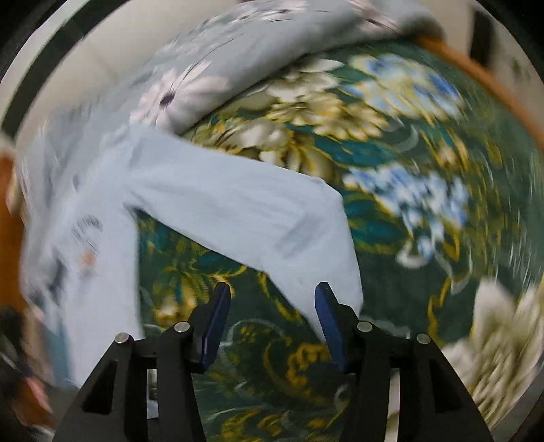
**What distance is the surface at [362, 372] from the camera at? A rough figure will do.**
roughly 5cm

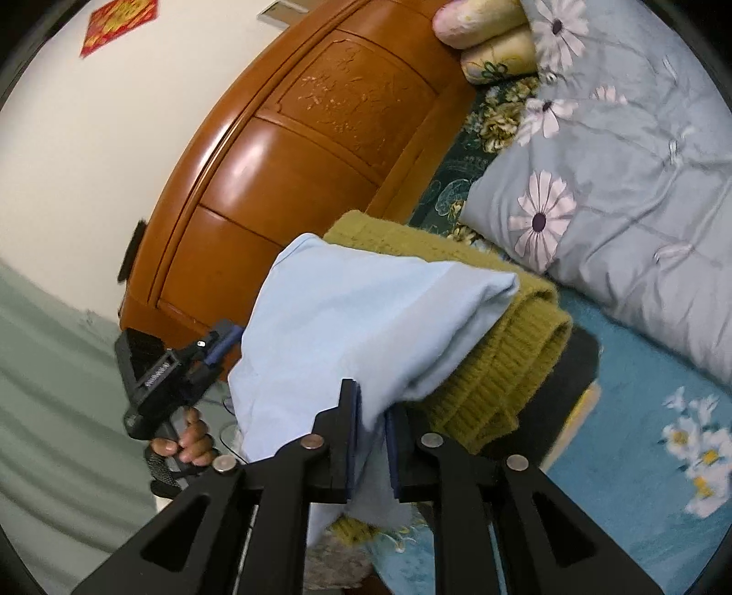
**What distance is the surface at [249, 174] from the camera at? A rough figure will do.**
roughly 57cm

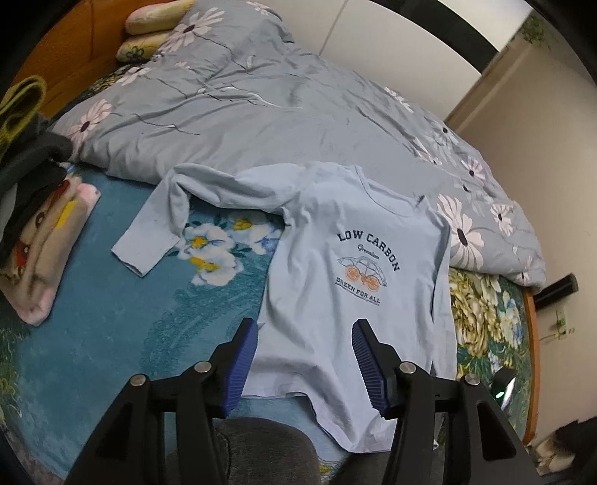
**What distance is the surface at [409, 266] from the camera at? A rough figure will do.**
roughly 40cm

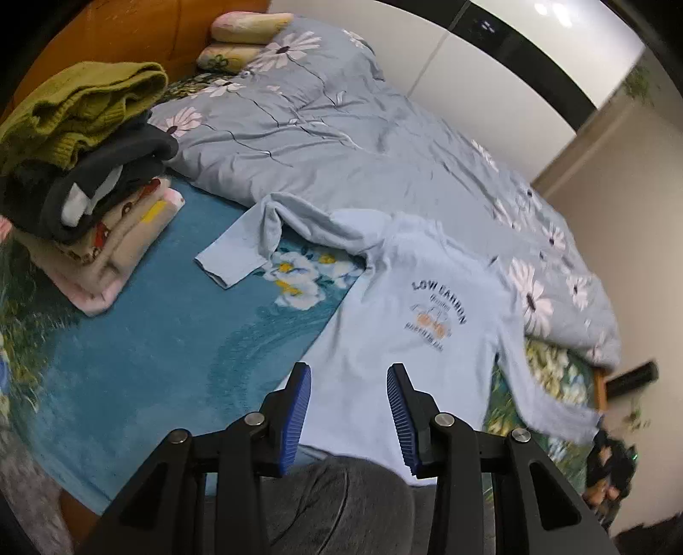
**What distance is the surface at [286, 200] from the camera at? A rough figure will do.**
roughly 41cm

